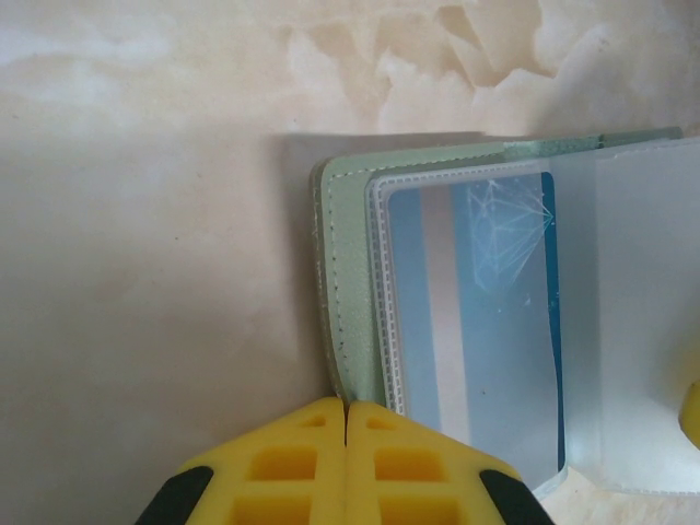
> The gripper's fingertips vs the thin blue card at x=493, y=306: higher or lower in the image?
Lower.
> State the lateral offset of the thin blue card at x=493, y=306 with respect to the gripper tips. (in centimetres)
Right: 3.6 centimetres.
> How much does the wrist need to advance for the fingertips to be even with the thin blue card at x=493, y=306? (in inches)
0.8 inches.
